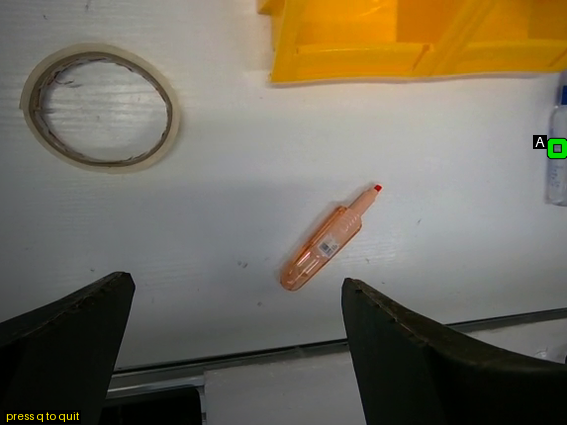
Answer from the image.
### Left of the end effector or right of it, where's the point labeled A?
right

